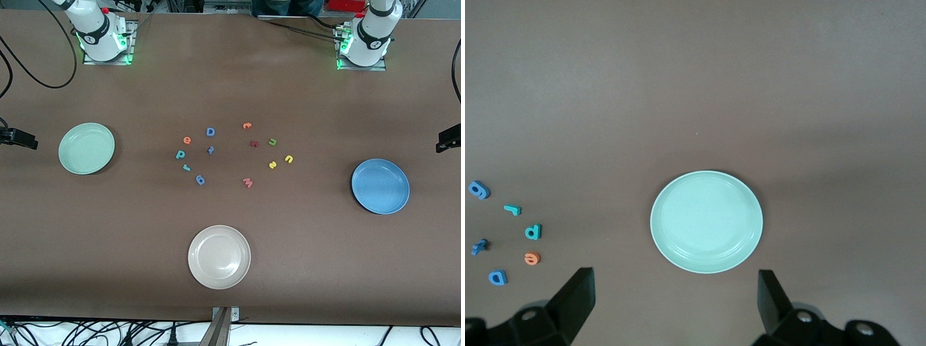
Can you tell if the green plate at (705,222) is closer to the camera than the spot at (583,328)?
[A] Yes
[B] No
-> A
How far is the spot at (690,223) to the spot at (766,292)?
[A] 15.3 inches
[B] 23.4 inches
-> A
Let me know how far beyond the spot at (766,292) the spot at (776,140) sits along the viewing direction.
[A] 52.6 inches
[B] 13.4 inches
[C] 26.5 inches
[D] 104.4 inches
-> B
